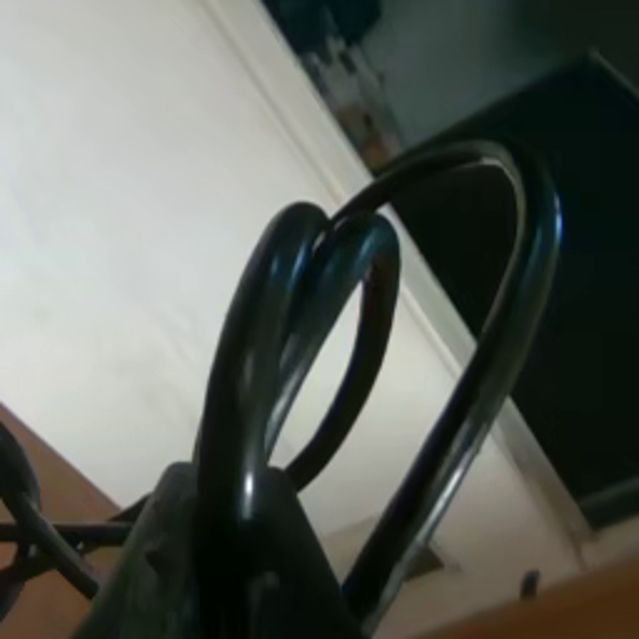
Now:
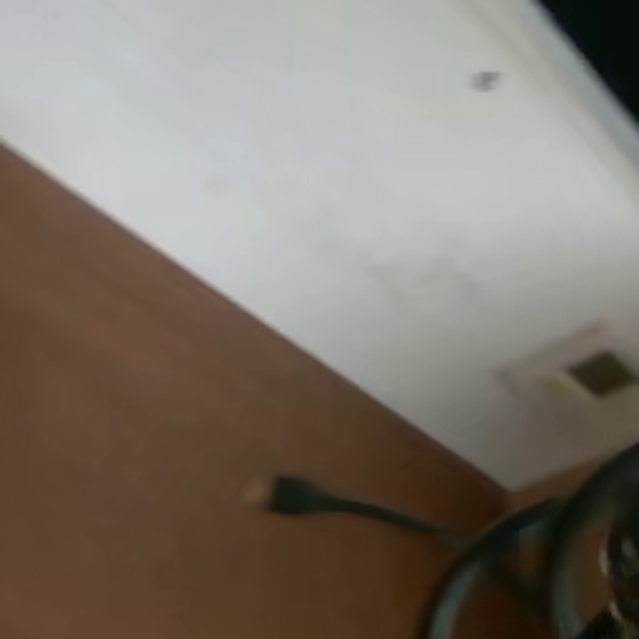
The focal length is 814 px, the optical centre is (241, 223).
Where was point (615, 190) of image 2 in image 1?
[439, 373]
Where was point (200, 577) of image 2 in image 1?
out of view
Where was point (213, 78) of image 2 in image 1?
[62, 203]
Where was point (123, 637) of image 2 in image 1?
out of view
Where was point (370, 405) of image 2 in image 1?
hidden
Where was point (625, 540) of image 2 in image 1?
on the gripper
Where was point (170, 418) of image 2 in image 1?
out of view
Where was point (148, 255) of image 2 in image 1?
out of view
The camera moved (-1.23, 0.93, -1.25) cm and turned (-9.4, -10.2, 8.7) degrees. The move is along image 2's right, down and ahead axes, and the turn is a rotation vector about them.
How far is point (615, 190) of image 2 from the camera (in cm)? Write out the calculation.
In image 1: (439, 373)
Lens distortion: small
Without the rotation = (439, 373) rotated by (9.4, 10.2, -8.7) degrees = (609, 199)
Parallax in y = 199 − 190 = 9 px, too small to triangulate
Estimated depth ≈ 72.6 cm
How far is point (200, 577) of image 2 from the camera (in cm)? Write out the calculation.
In image 1: out of view, so can't triangulate
Estimated depth ≈ 60.2 cm
